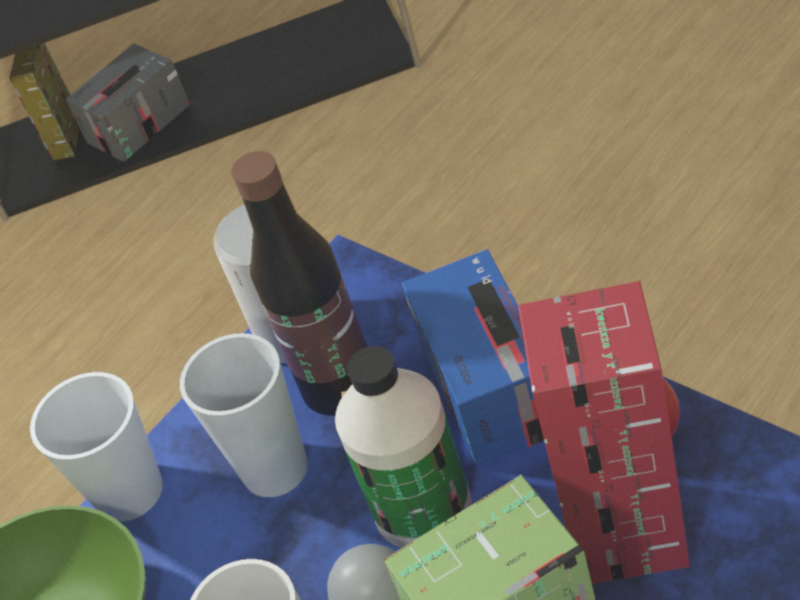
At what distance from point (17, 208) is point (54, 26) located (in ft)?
1.05

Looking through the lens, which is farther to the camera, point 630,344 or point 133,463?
point 133,463

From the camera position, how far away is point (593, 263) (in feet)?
6.54

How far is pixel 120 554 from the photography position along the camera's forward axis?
106.1cm

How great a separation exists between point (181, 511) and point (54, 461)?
0.11m

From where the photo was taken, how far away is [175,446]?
1.15m

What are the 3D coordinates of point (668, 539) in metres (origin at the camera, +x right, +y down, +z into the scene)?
(0.170, 0.152, 0.960)

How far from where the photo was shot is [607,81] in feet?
7.29

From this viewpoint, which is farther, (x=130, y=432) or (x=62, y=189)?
(x=62, y=189)

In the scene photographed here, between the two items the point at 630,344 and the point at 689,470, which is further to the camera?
the point at 689,470

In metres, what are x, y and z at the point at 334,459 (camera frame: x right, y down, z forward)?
(-0.048, 0.117, 1.107)

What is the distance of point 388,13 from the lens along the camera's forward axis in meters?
2.42

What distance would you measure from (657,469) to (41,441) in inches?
17.14

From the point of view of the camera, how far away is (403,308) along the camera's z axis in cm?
119.1

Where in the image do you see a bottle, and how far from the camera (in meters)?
(400,447), 0.956 meters

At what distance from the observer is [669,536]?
3.141 feet

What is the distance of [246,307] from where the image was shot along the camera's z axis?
113.5 centimetres

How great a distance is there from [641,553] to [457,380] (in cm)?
17.0
